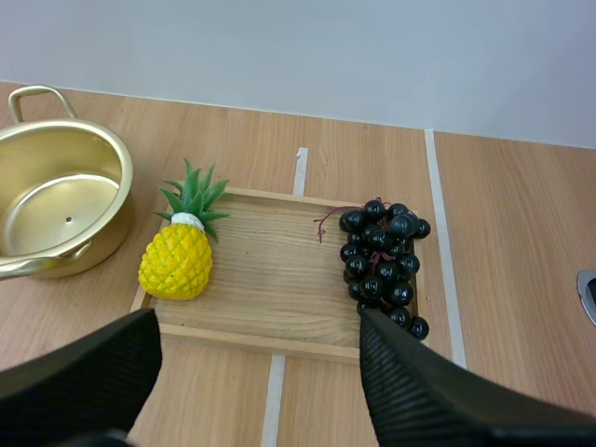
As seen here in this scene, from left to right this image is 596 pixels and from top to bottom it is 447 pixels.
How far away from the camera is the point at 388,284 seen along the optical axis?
1.007 ft

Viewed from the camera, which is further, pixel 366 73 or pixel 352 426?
pixel 366 73

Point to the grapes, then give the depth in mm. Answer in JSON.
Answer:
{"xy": [382, 261], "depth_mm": 326}

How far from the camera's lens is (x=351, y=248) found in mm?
335

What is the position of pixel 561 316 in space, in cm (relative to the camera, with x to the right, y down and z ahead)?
(26.1, 8.9, 35.8)

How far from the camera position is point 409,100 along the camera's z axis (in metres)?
0.445

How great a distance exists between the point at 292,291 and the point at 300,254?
0.040 metres

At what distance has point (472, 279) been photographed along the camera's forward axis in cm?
37.2

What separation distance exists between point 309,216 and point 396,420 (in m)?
0.312

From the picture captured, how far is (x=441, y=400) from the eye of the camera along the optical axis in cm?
6.3

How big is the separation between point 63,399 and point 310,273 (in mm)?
290

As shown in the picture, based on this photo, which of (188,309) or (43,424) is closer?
(43,424)

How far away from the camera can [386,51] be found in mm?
393

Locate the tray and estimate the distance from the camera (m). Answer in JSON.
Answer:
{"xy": [269, 288], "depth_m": 0.345}

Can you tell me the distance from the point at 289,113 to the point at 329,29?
0.127 metres

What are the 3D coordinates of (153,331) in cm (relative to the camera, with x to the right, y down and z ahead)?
(-4.6, 3.3, 11.3)

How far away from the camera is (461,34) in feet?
1.211

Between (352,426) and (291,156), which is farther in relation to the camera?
(291,156)

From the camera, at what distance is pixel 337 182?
427 mm
